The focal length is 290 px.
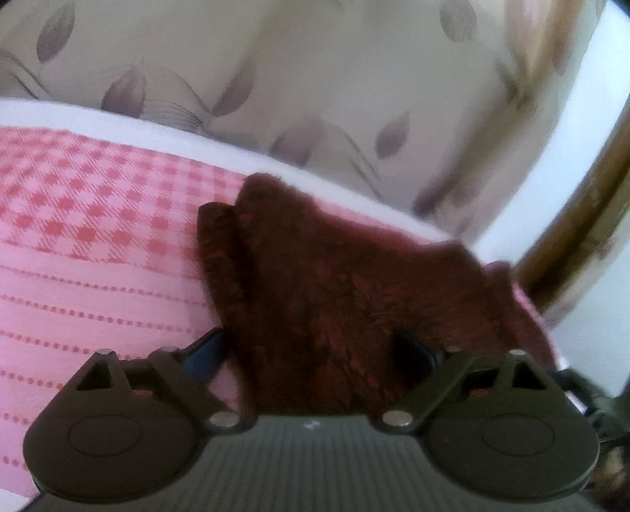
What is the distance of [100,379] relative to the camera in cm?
7.5

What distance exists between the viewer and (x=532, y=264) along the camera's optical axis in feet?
3.14

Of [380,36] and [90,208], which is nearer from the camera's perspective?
[90,208]

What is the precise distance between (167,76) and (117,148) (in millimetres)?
120

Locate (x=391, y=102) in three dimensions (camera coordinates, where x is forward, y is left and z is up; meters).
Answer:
(0.378, -0.111, 0.235)

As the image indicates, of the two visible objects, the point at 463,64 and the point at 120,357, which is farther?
the point at 463,64

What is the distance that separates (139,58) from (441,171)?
1.704ft

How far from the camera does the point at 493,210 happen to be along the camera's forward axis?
2.023 ft

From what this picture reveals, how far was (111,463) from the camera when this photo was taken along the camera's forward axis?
0.04m

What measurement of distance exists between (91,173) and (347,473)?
0.27 metres

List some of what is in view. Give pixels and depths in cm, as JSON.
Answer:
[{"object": "bedcover", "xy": [86, 243], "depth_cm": 14.4}]

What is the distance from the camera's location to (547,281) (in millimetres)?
1117

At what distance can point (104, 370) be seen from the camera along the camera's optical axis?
0.08 meters

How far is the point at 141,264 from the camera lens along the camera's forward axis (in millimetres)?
160

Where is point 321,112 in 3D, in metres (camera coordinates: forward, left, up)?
(0.364, -0.006, 0.204)

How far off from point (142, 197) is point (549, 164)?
0.87m

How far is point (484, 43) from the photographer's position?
316 millimetres

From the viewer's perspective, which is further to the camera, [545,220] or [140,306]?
[545,220]
